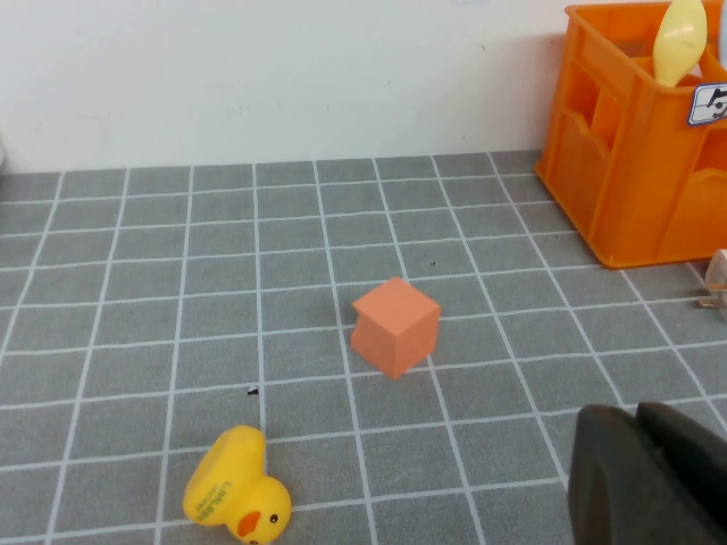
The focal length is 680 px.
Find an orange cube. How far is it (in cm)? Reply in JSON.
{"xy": [394, 325], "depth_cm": 36.9}
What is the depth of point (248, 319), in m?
0.423
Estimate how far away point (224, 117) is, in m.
0.535
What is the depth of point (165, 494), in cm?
33.0
